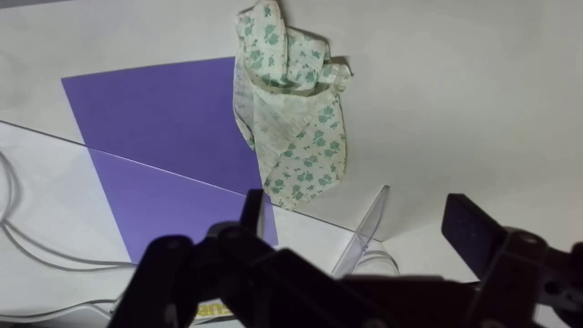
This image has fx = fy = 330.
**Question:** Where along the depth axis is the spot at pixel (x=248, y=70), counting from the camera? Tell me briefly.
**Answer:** That's 45.2 centimetres.

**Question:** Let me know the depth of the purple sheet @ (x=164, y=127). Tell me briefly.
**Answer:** Approximately 50.2 centimetres.

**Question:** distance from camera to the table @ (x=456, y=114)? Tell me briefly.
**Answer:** Its depth is about 52.5 centimetres.

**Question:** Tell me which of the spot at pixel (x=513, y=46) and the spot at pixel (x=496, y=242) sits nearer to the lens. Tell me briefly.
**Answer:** Going with the spot at pixel (x=496, y=242).

